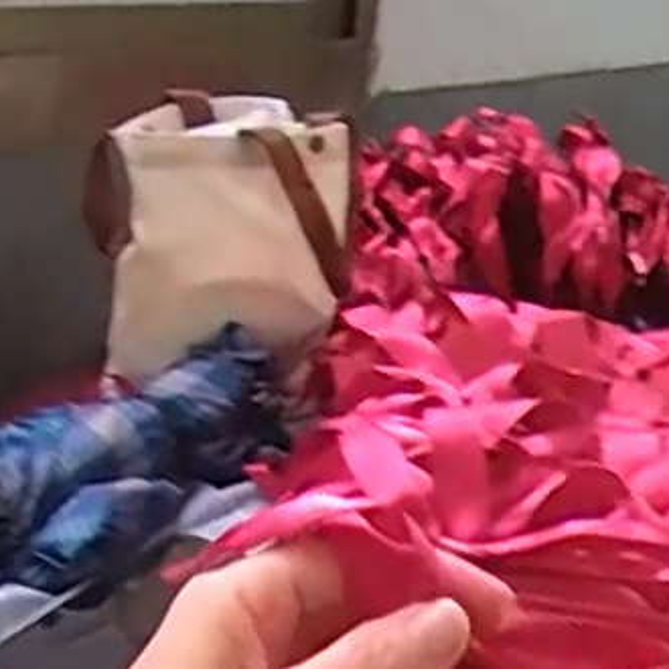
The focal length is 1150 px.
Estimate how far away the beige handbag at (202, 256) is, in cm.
78.5
